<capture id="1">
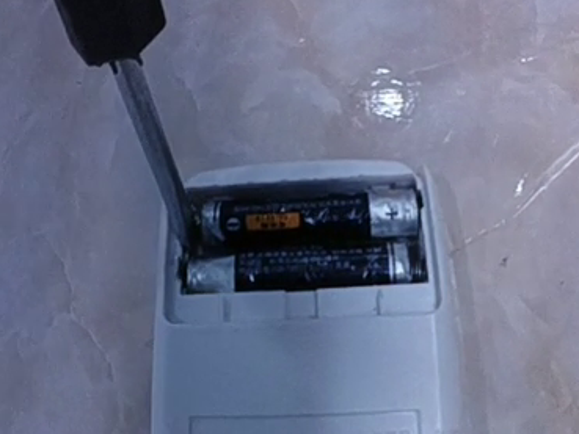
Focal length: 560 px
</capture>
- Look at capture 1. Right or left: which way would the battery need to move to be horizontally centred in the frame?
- left
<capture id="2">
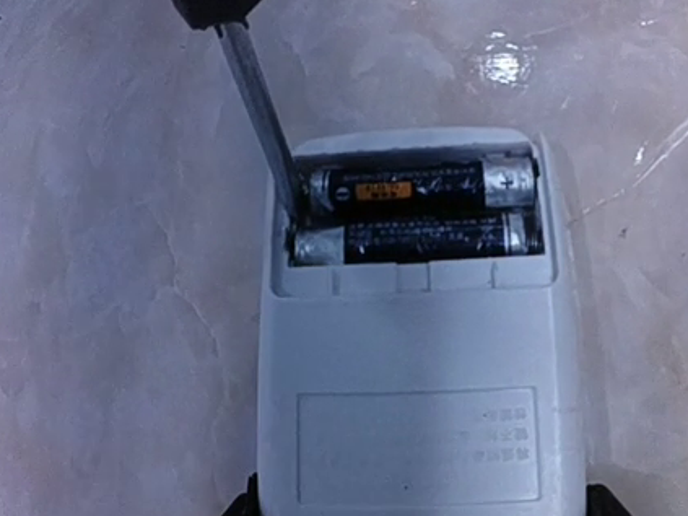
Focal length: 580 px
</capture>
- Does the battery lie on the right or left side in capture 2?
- right
